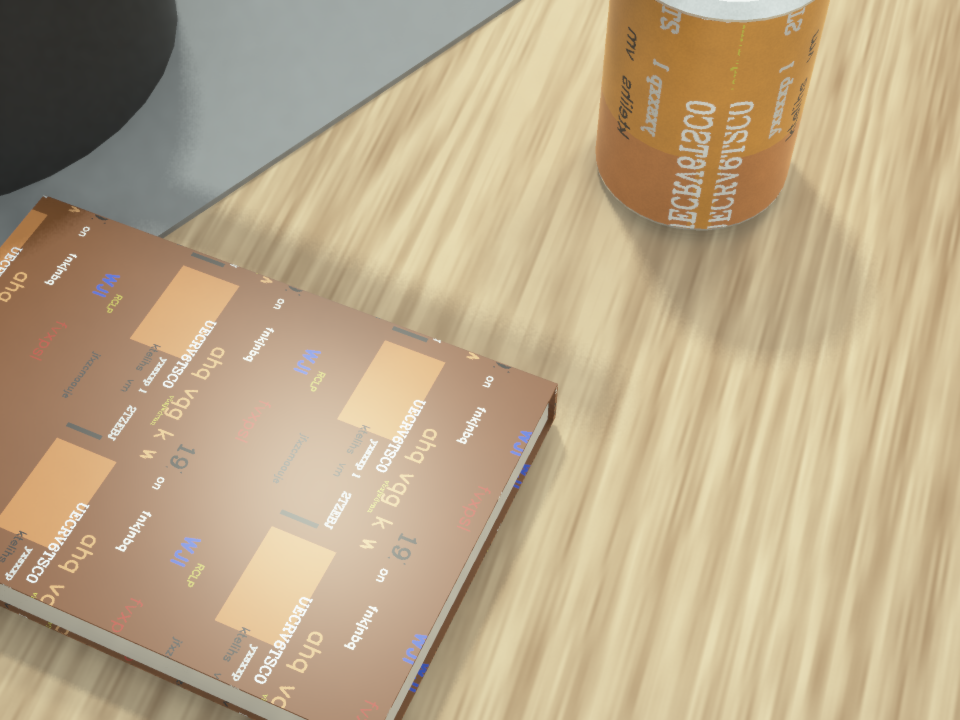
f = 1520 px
Give me the depth of the point at column 771, row 89.
1. 69.9 in
2. 20.1 in
3. 37.5 in
4. 10.8 in
Answer:
2. 20.1 in
Give me the depth of the point at column 325, row 672.
1. 35.8 in
2. 8.3 in
3. 17.3 in
Answer:
3. 17.3 in
Give me the depth of the point at column 347, row 600.
1. 38.3 in
2. 17.8 in
Answer:
2. 17.8 in
Give me the depth of the point at column 564, row 701.
1. 64.2 in
2. 18.1 in
3. 34.1 in
4. 121.0 in
Answer:
2. 18.1 in
